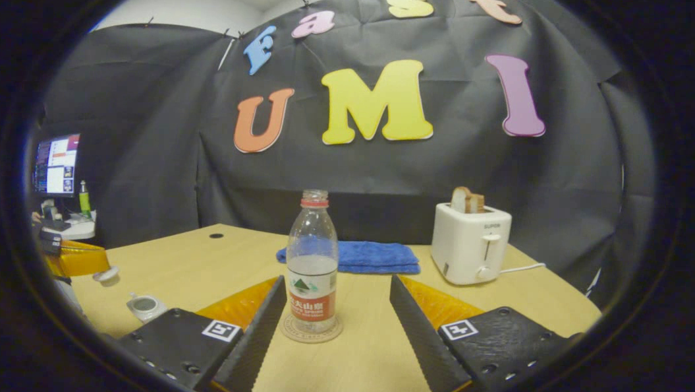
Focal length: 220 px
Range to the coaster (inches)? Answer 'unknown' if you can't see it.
9.4
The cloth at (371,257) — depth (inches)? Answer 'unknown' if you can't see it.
19.9
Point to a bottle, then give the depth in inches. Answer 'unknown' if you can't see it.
(311,267), 8.8 in
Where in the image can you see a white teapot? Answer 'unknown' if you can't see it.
unknown
